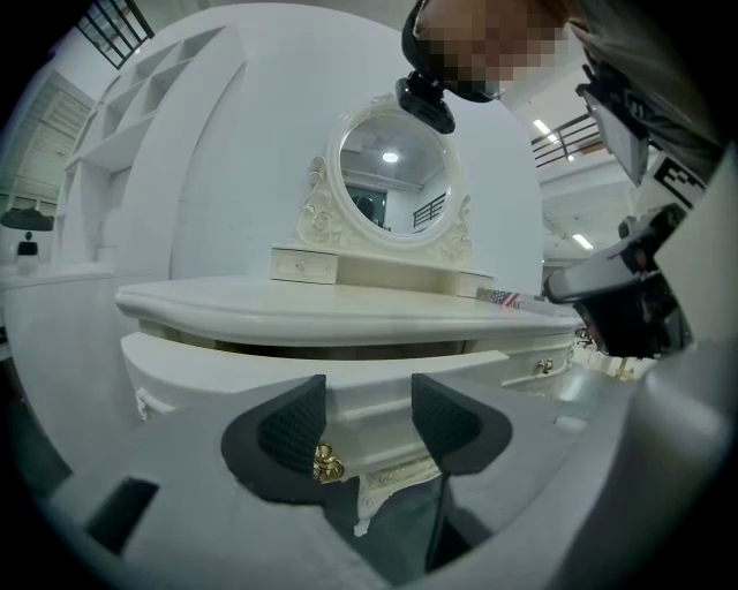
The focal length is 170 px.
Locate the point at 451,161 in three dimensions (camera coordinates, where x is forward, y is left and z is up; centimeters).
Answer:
(60.1, -34.9, 56.2)

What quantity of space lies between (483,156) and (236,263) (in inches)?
45.50

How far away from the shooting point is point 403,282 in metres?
0.564

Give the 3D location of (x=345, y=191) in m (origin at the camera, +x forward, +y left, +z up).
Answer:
(0.516, 0.079, 0.329)

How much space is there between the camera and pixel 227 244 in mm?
478

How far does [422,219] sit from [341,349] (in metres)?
0.617

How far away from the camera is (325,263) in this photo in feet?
1.395

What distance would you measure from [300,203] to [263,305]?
48.7 centimetres

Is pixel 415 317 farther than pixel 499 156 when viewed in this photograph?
No

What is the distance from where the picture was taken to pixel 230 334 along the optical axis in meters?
0.123

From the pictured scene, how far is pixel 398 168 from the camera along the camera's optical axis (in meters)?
0.582

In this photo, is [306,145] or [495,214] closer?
[306,145]

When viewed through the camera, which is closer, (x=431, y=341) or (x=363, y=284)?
(x=431, y=341)

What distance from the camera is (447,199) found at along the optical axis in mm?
622

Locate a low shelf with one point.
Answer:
(382, 267)

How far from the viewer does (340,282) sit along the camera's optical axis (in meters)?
0.510

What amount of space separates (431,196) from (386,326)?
665 mm

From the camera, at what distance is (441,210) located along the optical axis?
2.054 feet
